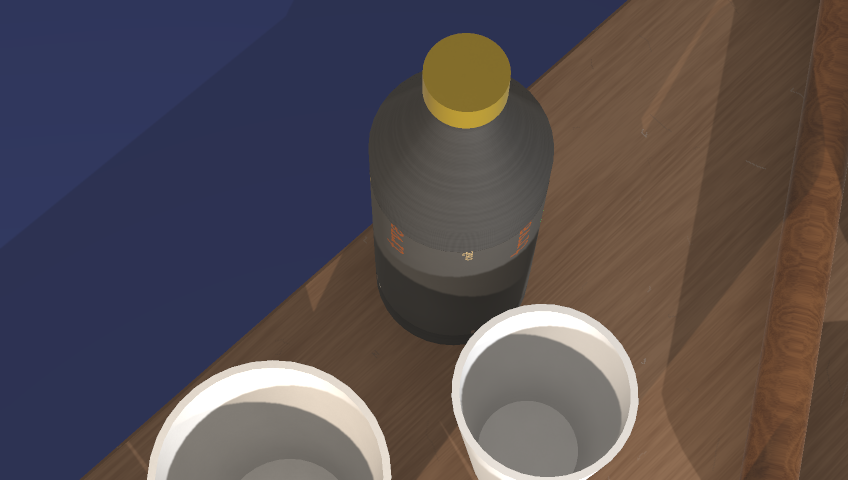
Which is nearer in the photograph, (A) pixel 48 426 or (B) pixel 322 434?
(B) pixel 322 434

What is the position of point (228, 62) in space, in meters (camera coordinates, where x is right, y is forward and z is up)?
(-0.187, 1.497, 0.170)

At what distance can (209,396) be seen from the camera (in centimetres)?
60.3

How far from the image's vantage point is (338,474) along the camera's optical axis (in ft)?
2.212

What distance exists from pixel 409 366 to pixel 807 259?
0.184 meters

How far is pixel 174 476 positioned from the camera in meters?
0.607

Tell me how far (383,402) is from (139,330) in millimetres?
743

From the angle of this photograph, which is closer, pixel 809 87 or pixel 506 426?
pixel 506 426

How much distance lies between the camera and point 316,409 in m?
0.627

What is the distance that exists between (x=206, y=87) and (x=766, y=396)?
2.989ft

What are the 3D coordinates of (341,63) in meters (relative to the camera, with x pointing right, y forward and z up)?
(-0.079, 1.498, 0.169)

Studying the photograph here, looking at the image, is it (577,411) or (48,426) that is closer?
(577,411)

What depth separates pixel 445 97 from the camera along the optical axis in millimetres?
527

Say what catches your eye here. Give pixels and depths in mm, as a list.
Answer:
- bottle (457,190): 562 mm

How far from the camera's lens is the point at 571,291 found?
0.716m

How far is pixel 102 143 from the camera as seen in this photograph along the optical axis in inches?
57.72

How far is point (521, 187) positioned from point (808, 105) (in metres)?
0.218

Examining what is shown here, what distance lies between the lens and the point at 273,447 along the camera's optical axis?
67.0 cm
